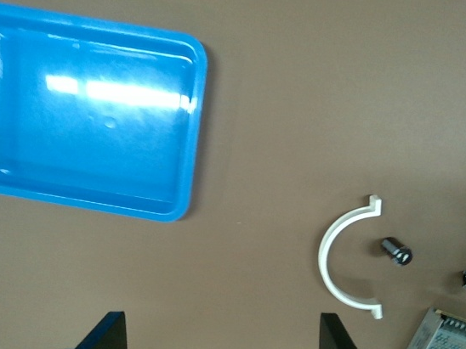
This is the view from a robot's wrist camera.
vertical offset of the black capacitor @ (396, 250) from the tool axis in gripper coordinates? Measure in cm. Down 2.7 cm
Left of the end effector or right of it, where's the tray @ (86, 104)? Left
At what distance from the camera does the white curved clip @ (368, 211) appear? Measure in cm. 48.8 cm
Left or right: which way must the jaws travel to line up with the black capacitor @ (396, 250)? Right
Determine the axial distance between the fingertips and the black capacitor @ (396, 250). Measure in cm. 30.7 cm
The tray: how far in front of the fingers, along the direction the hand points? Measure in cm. 34.0 cm
